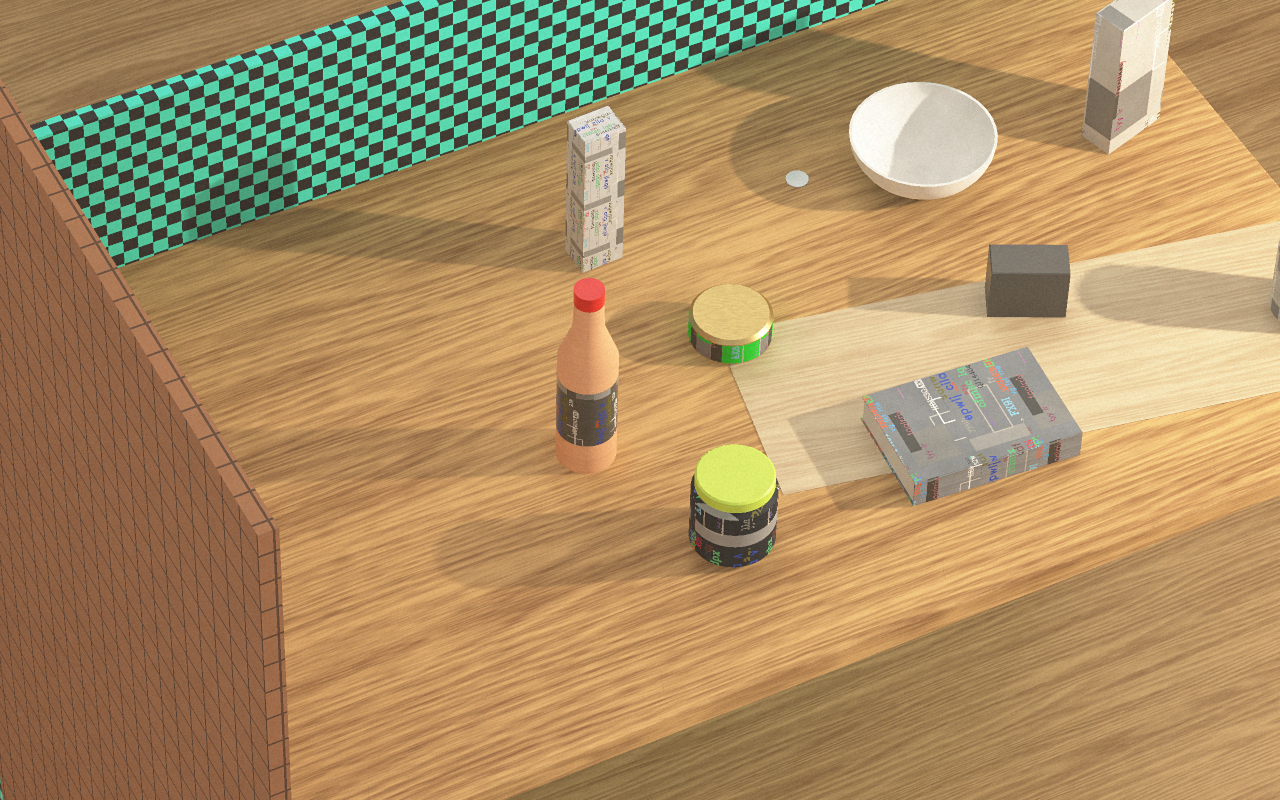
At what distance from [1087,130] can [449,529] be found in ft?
2.80

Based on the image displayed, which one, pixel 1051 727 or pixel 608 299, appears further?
pixel 1051 727

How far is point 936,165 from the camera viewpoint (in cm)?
538.2

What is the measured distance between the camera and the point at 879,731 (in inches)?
239.65

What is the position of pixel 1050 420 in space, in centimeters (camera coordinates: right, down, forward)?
(40.4, 2.0, 510.4)

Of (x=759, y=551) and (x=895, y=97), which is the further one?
(x=895, y=97)

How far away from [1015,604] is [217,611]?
182.1 cm

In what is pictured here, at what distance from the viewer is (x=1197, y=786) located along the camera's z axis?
19.823 feet

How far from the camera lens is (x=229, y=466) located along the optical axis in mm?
4440

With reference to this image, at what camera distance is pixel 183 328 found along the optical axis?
205.05 inches

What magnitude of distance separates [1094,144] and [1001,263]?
0.27 m

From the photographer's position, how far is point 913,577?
197.13 inches

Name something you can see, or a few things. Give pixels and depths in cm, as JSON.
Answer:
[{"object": "bottle", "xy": [587, 385], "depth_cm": 499.4}, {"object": "jar", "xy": [733, 506], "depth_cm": 494.3}]

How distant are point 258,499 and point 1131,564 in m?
2.07

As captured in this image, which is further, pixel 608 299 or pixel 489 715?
pixel 608 299

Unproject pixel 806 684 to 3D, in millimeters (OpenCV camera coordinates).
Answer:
(197, 336, 6133)

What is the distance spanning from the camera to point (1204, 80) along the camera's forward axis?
22.447 ft

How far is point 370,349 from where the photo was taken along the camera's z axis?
5194mm
